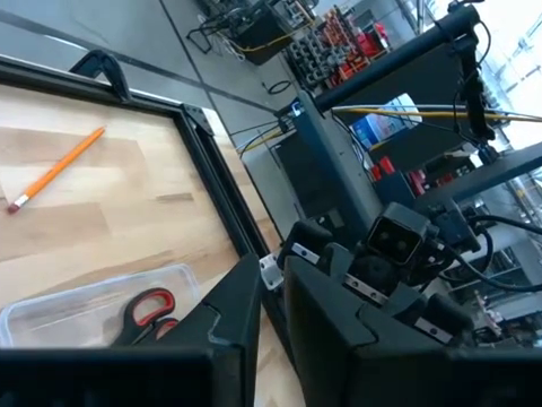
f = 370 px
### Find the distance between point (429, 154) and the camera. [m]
1.23 metres.

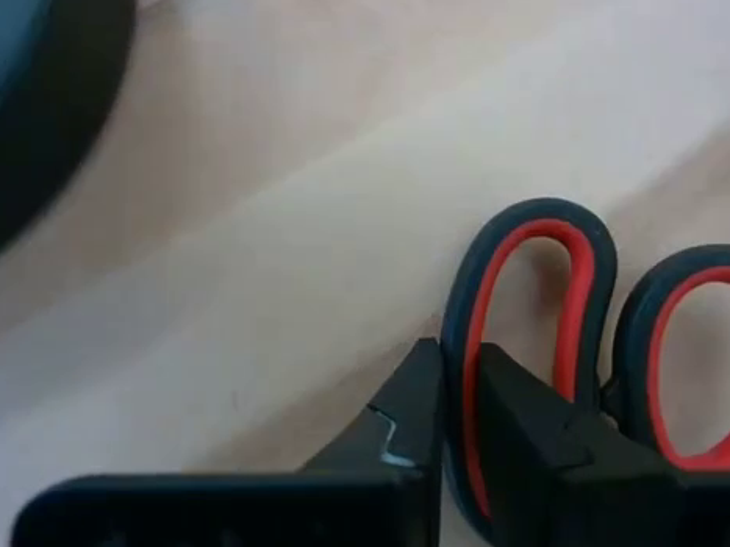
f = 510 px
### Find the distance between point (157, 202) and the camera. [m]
0.10 metres.

